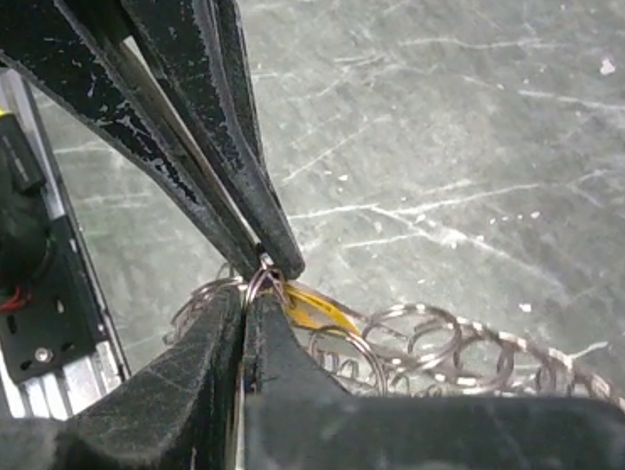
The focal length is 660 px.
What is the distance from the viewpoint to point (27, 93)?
22.57 inches

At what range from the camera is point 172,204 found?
532 mm

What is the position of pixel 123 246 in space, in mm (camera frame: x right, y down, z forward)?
(-152, 10, 526)

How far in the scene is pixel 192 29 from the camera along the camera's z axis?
0.411 feet

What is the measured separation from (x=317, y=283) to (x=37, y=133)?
276mm

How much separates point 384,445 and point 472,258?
0.462 metres

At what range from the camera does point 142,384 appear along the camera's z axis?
3.58 inches

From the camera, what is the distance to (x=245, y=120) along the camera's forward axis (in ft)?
0.486

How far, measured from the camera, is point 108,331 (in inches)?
19.91

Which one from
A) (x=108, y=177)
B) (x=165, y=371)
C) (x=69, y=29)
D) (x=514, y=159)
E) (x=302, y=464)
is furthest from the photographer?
(x=108, y=177)

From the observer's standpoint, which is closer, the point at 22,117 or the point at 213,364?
the point at 213,364

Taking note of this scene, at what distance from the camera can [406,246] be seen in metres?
0.501

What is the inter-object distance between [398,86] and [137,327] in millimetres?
283

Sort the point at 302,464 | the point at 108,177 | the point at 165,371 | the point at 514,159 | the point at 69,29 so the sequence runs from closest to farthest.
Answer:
1. the point at 302,464
2. the point at 165,371
3. the point at 69,29
4. the point at 514,159
5. the point at 108,177

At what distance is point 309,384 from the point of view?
97 mm

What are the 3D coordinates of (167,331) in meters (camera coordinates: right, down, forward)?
(-0.111, 0.073, 0.501)

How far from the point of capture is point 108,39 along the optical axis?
0.424ft

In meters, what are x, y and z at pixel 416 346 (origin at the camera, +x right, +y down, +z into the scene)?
(0.074, 0.079, 0.479)

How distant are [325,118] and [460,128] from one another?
0.106 meters

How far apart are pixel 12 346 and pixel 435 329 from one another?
32.1cm

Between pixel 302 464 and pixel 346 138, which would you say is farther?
pixel 346 138

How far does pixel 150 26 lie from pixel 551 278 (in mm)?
419

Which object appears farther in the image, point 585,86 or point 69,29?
point 585,86
